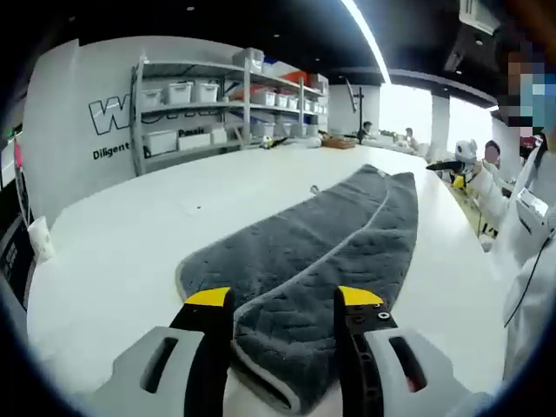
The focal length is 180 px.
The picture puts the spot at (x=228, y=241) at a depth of 250 millimetres.
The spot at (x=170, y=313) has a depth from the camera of 139 millimetres.
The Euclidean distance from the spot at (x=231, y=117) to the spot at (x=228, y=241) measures 3097 millimetres.
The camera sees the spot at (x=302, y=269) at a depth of 201 millimetres.
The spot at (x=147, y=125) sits 1740 millimetres from the camera.
